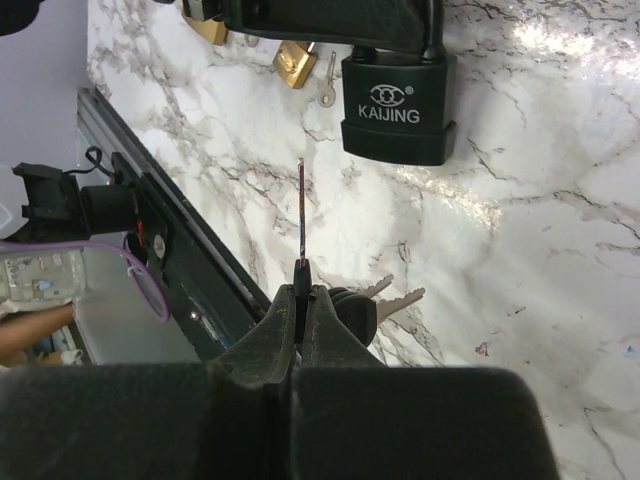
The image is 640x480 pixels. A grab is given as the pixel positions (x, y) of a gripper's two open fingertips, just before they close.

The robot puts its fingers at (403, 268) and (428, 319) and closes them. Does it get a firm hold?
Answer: No

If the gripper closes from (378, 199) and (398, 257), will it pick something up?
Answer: No

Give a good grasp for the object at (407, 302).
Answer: [[384, 270], [413, 333]]

